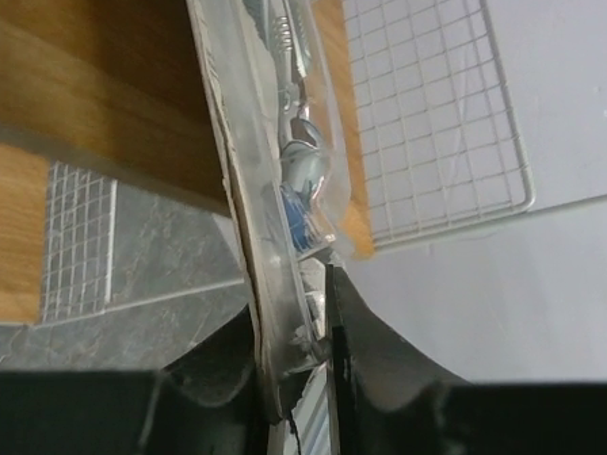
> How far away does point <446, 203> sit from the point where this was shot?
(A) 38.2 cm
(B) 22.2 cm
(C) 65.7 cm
B
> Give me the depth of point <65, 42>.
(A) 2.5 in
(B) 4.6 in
B
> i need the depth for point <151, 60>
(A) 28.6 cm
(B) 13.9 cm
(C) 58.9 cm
B
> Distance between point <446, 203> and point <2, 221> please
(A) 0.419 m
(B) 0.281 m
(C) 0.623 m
B
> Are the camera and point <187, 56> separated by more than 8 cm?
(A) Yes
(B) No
A
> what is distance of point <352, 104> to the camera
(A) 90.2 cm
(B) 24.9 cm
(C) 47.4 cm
B
